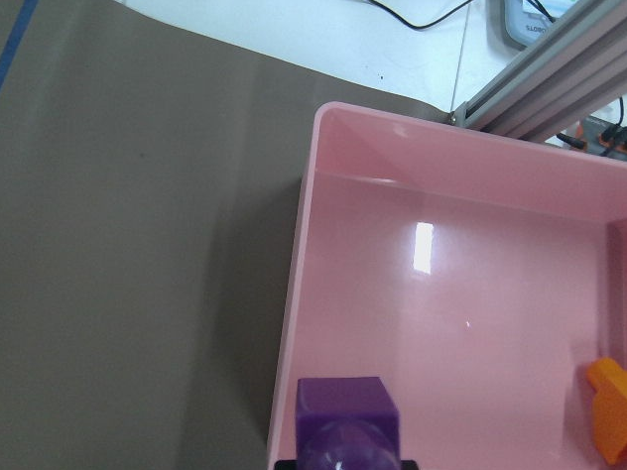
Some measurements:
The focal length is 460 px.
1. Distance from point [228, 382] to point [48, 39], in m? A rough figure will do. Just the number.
0.31
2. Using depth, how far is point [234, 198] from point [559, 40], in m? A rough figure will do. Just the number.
0.25
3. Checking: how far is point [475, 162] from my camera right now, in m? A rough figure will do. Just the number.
0.34
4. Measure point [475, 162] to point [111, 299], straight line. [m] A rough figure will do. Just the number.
0.29
